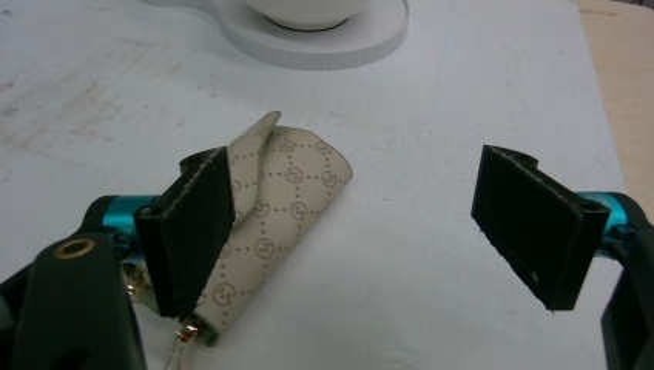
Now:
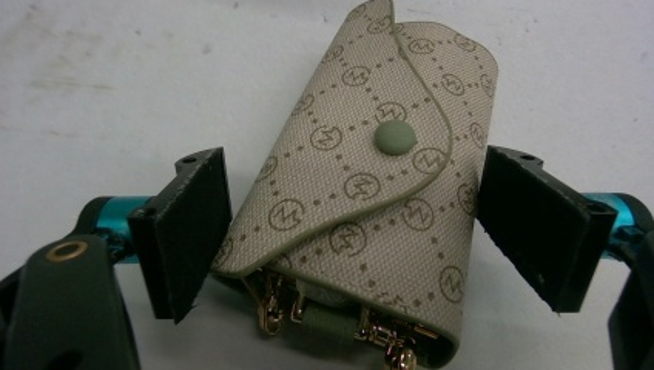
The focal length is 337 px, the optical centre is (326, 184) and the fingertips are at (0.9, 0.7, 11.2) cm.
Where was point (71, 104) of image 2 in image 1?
[88, 147]
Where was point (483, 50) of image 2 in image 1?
[337, 154]
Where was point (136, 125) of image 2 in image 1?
[117, 166]
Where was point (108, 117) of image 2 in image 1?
[104, 158]
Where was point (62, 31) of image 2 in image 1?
[103, 101]
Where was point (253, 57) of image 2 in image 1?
[207, 133]
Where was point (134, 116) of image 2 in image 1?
[119, 160]
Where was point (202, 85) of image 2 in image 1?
[167, 147]
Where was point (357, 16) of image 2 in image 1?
[261, 120]
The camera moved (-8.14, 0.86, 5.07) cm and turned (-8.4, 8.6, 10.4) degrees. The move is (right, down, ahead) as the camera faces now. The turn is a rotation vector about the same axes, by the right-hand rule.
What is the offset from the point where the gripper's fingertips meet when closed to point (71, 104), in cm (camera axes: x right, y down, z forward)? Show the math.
Same point in image 1: (88, 147)
Lens distortion: small
With the camera's turn undone = (88, 147) rotated by (8.4, -8.6, -10.4) degrees = (-11, 144)
Disparity in x = -11 - 71 = -82 px
Pixels from centre = -11 - 326 = -337 px
Depth = (focal length × move right - pixels from centre × move ahead) / disparity = (337 × (-8.14) - (-337) × 5.07) / (-82) = (-2743.18 - (-1708.59)) / (-82) = -1034.59 / (-82) = 12.6 cm
Right of the camera ≈ -9.7 cm
Down from the camera ≈ -3.1 cm
From the fingertips = (right, down, depth) - fingertips = (-9.7, -3.1, 12.6) - (0.9, 0.7, 11.2) = (-10.6, -3.8, 1.4) cm
Between the fingers? no
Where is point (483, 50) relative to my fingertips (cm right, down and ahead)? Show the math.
Same point in image 1: (337, 154)
Lens distortion: small
With the camera's turn undone = (337, 154) rotated by (8.4, -8.6, -10.4) degrees = (276, 106)
Disparity in x = 276 - 483 = -207 px
Pixels from centre = 276 - 326 = -50 px
Depth = (focal length × move right - pixels from centre × move ahead) / disparity = (337 × (-8.14) - (-50) × 5.07) / (-207) = (-2743.18 - (-253.5)) / (-207) = -2489.68 / (-207) = 12.0 cm
Right of the camera = (x - centre x) × depth / focal length = (483 - 326) × 12.0 / 337 = 5.6 cm
Down from the camera = (y - centre y) × depth / focal length = (50 - 184) × 12.0 / 337 = -4.8 cm
From the fingertips = (right, down, depth) - fingertips = (5.6, -4.8, 12.0) - (0.9, 0.7, 11.2) = (4.7, -5.5, 0.8) cm
Between the fingers? no
